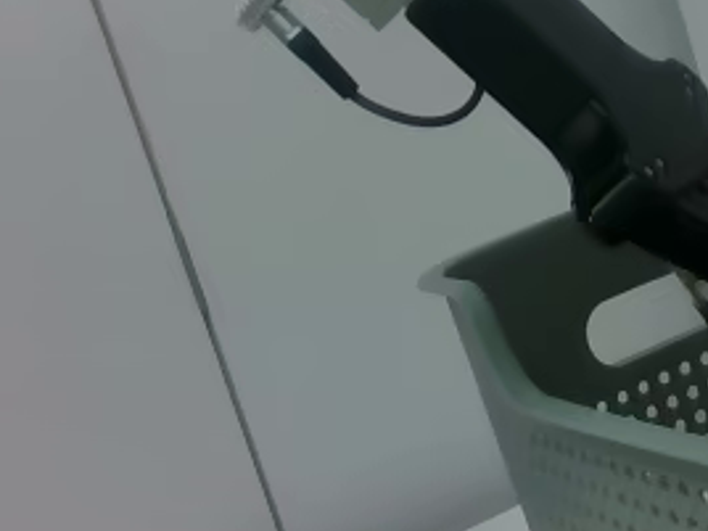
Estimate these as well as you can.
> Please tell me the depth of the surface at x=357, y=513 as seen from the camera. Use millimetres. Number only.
925
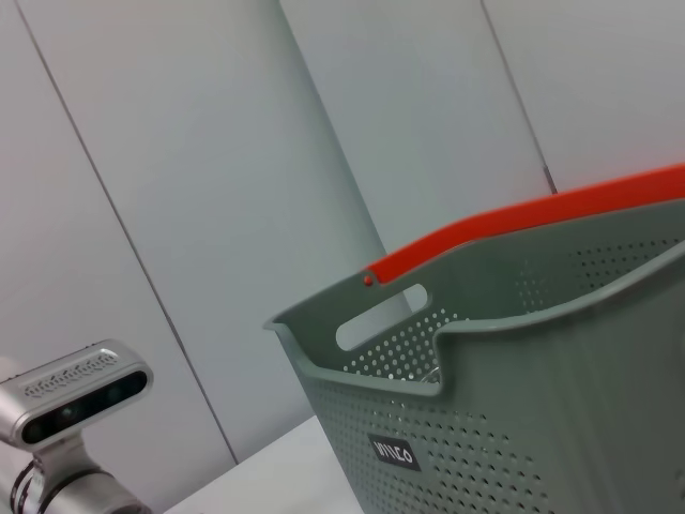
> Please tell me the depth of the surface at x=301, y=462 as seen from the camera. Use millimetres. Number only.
754
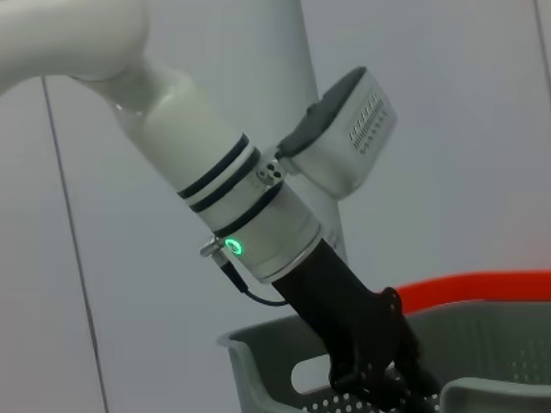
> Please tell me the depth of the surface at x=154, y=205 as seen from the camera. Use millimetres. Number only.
925
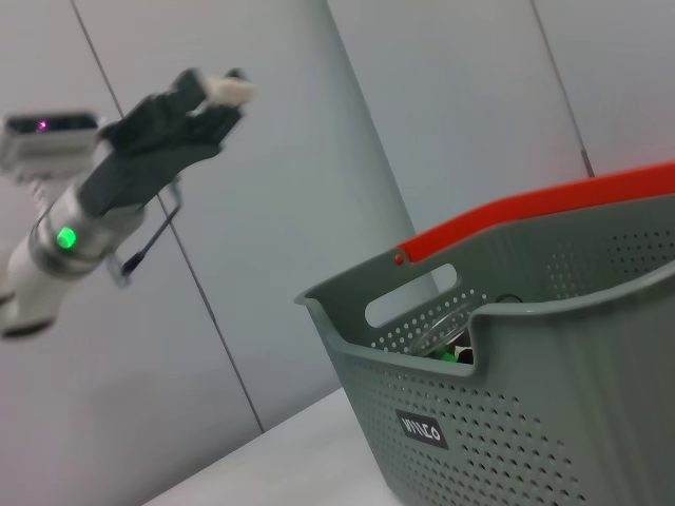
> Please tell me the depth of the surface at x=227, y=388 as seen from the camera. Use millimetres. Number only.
870
